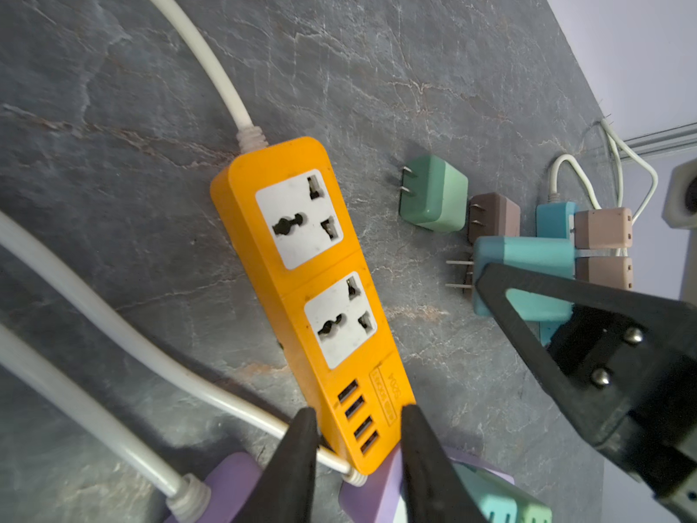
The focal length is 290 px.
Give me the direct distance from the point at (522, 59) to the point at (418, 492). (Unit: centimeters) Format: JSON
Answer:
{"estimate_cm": 42.0}
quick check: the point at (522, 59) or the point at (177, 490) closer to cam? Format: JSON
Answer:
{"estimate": "point at (177, 490)"}
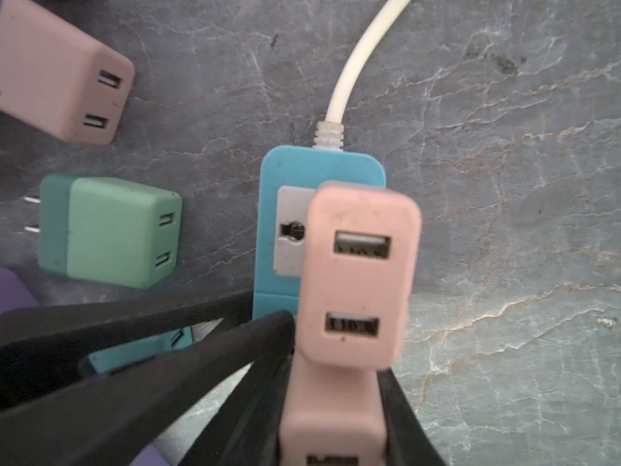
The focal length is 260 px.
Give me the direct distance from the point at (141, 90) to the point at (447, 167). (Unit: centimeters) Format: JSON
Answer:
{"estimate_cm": 15.2}
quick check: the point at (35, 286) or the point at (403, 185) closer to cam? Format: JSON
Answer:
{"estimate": "point at (403, 185)"}
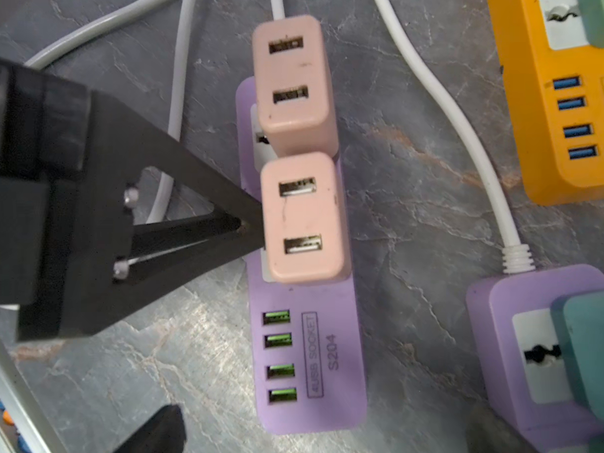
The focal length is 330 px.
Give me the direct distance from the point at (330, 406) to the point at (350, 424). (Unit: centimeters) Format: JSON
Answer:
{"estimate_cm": 1.0}
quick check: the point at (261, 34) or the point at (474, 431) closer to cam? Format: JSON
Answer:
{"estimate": "point at (474, 431)"}
